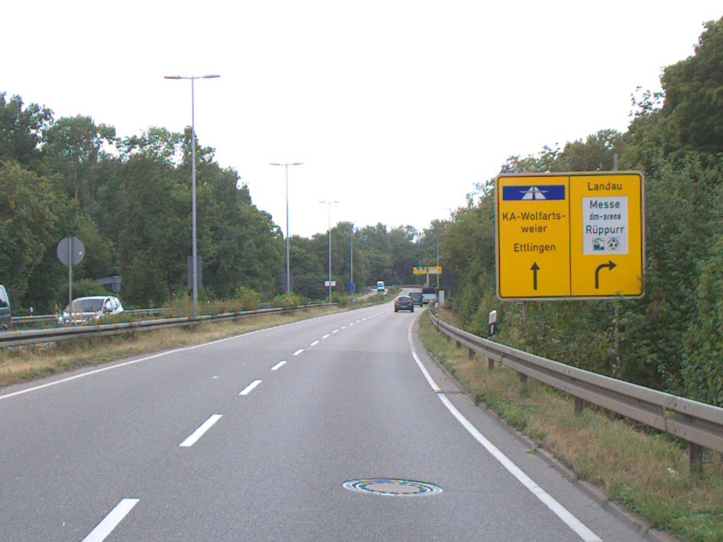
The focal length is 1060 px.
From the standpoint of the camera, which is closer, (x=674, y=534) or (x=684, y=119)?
(x=674, y=534)

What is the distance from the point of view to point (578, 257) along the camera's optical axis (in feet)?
65.5

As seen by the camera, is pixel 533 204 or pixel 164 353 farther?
pixel 164 353

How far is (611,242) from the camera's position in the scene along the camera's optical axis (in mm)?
20004

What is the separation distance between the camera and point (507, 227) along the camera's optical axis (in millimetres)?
20007

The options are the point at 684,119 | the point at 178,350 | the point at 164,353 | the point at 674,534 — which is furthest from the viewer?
the point at 684,119

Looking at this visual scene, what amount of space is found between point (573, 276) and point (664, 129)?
57056 mm

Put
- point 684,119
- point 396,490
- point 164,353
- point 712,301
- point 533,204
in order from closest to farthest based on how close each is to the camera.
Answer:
point 396,490
point 712,301
point 533,204
point 164,353
point 684,119

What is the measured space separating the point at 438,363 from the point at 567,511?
58.4 ft

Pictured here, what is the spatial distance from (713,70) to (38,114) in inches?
1692

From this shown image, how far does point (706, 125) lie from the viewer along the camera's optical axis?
5797 cm

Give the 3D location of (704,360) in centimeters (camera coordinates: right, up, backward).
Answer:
(537, -135, -1676)

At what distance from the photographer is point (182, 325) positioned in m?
39.6

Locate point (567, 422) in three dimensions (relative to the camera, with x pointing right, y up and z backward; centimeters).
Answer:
(233, -163, -1200)

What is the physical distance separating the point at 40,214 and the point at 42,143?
10.4 metres

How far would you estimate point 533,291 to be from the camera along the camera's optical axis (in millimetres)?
19963

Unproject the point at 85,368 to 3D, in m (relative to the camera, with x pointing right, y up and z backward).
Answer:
(-5.80, -1.96, -22.02)

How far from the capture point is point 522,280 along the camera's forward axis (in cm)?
1997

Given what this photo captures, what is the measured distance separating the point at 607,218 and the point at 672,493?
12.6 metres

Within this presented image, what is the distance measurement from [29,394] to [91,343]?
498 inches

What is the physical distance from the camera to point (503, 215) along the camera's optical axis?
65.6 feet

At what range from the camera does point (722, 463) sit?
846cm
